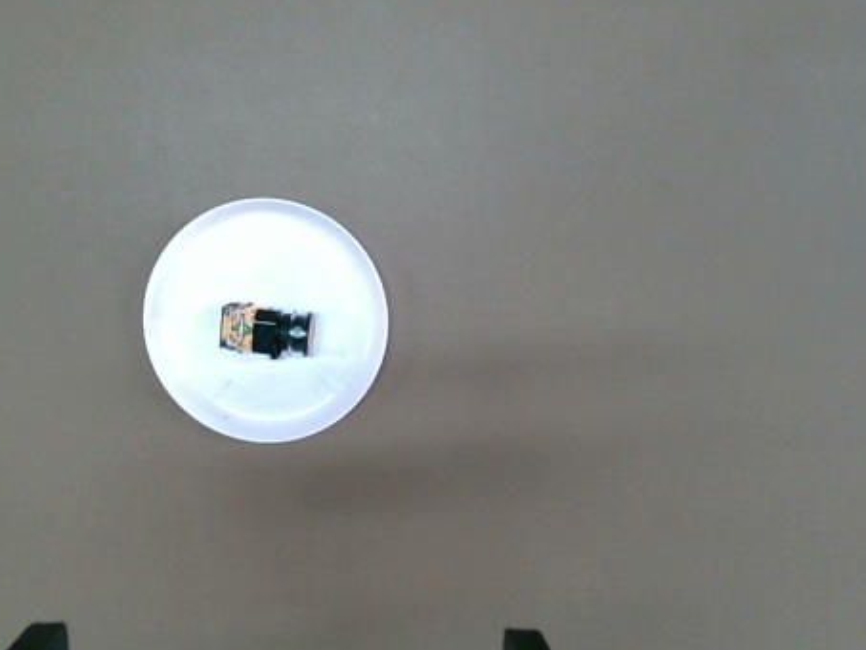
Operator: TCP to the plate at (280,255), side/vertical/depth components? Answer in a sentence.
Robot: I'd say 3.2 cm left, 10.6 cm up and 41.6 cm forward.
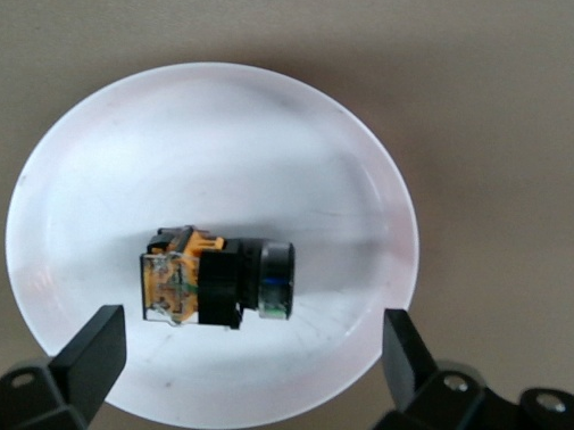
Operator: TCP to the plate at (234,150), side/vertical/depth components? Answer in a sentence.
Robot: I'd say 1.3 cm left, 5.9 cm up and 4.6 cm forward.
